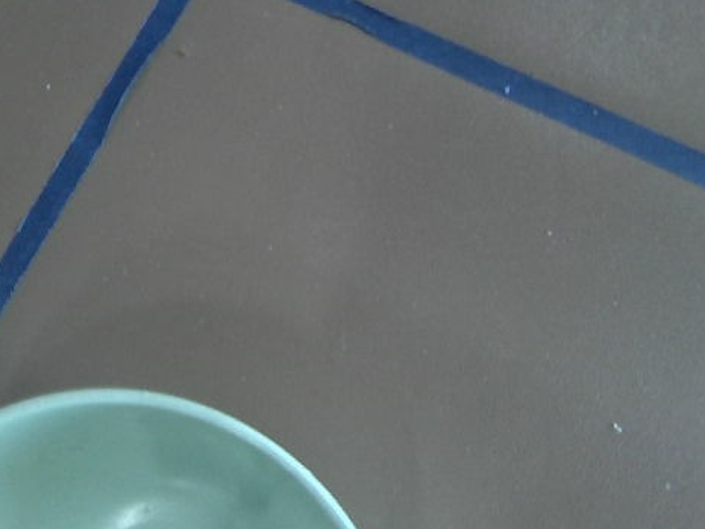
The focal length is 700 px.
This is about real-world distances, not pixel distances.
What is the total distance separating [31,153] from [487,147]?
14.6 centimetres

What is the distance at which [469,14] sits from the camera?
0.734ft

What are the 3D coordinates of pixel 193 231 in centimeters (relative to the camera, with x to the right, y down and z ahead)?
(-5.0, -1.0, 21.7)

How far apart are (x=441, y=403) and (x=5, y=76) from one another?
6.94 inches

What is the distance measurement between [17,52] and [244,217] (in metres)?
0.097

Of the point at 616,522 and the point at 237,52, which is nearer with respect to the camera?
the point at 616,522

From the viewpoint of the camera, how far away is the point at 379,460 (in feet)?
0.676

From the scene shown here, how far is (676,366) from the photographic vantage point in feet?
0.678

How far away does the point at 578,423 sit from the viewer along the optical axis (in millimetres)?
205

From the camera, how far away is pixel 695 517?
7.91 inches

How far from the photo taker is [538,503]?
0.665 ft

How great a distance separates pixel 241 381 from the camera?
210mm

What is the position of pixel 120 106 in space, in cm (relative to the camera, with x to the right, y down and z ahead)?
(-7.5, -5.1, 22.4)

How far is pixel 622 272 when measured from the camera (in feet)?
0.691

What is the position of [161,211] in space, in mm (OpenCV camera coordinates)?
(-60, -17, 219)

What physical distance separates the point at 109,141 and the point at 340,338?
9.7 cm

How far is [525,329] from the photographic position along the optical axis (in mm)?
210

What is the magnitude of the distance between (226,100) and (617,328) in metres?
0.139

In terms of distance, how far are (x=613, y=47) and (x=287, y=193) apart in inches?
4.42
